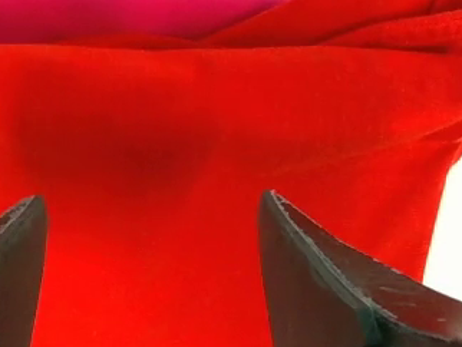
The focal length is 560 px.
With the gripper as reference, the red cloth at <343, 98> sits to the right.
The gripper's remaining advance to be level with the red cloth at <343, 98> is 4.8 centimetres.
